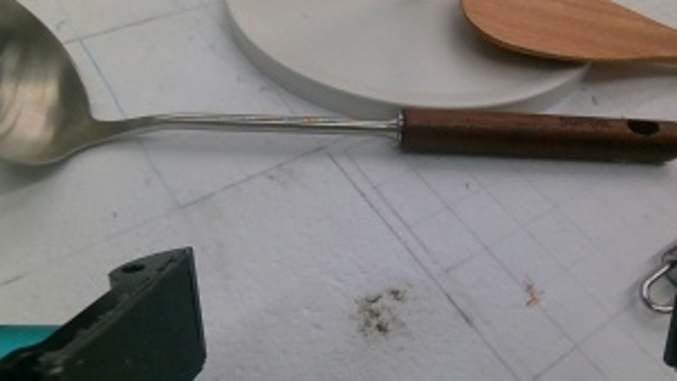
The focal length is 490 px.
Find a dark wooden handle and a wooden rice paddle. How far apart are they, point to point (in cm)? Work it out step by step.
Dark wooden handle: pixel (440, 131), depth: about 20.3 cm
Wooden rice paddle: pixel (545, 19), depth: about 24.4 cm
Difference in the image plane: about 8.8 cm
Depth difference = 24.4 - 20.3 = 4.1 cm
Straight-line distance = sqrt(difference in the image plane^2 + depth difference^2) = sqrt(8.8^2 + 4.1^2) = 9.7 cm
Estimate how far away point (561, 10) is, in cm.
25.1
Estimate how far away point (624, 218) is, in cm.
20.2
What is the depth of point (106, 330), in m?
0.064
